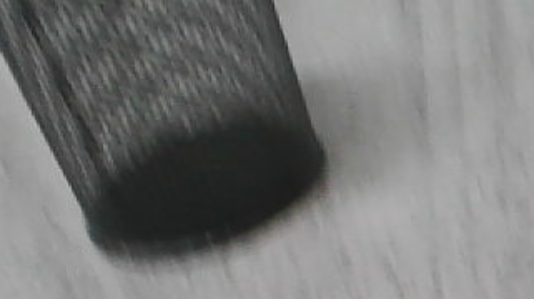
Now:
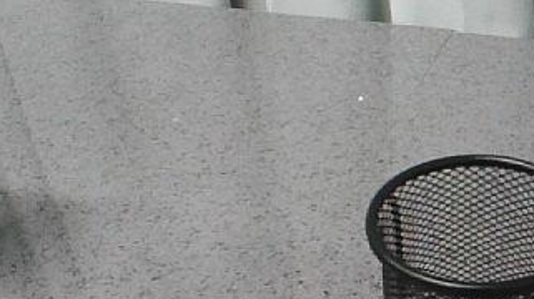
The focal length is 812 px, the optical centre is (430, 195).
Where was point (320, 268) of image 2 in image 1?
out of view
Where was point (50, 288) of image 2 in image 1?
out of view
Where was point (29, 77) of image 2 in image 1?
out of view
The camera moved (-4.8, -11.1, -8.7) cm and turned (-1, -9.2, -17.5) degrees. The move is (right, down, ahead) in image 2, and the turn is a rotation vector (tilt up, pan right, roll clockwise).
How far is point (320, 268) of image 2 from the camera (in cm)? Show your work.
Same point in image 1: out of view, so can't triangulate
Depth by eye ≈ 44.4 cm
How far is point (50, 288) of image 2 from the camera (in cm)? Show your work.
Same point in image 1: out of view, so can't triangulate
Depth by eye ≈ 43.4 cm
